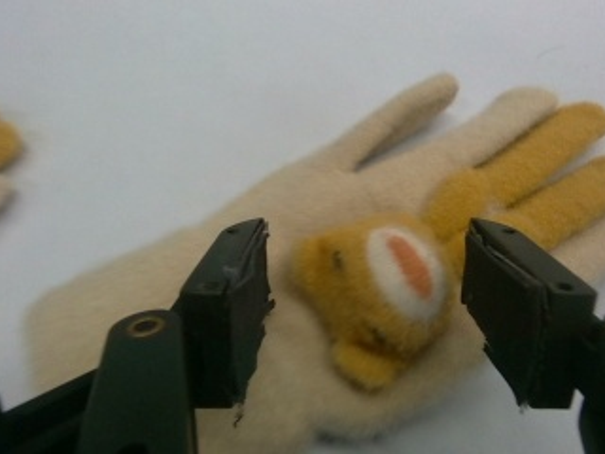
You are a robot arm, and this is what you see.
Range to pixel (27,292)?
13.8 centimetres

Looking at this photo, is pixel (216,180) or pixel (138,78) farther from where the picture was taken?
Pixel (138,78)

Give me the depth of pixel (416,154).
14.3 centimetres

